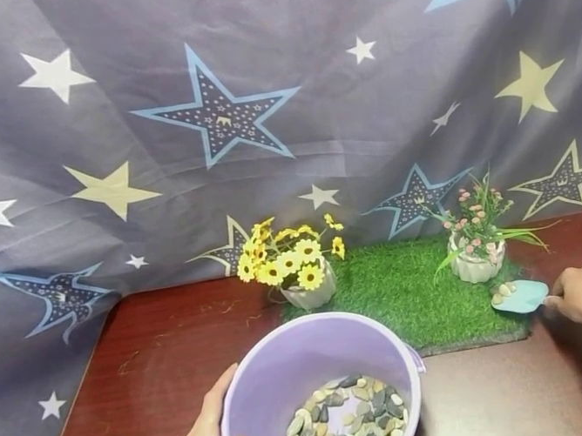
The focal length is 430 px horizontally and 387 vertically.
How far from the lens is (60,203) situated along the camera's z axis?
0.676 m

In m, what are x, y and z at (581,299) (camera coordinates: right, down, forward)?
(0.336, 0.109, 0.444)

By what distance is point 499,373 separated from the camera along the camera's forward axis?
0.568 m

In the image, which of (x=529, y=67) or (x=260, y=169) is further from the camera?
(x=260, y=169)

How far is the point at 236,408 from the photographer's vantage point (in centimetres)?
49.3

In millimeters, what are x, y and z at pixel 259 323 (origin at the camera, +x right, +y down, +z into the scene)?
(-49, 196, 754)

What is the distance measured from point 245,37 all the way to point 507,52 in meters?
0.312

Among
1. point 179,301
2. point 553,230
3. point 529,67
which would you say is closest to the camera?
point 529,67

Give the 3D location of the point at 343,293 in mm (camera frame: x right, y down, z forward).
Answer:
(88, 141, 725)

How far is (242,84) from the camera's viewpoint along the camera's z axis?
51.1 cm

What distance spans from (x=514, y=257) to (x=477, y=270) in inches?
3.99

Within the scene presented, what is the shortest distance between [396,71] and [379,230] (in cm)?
34.6

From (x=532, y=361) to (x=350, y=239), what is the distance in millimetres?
358

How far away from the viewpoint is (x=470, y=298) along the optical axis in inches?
25.58

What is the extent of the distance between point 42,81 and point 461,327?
628 millimetres

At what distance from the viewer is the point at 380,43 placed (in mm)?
461

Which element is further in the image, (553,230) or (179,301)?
(179,301)

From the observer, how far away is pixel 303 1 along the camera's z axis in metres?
0.433

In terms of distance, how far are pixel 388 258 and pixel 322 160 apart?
253 millimetres

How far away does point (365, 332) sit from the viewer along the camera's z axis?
20.18 inches

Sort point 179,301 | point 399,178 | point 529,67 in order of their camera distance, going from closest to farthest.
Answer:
point 529,67 < point 399,178 < point 179,301

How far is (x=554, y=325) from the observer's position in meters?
0.579
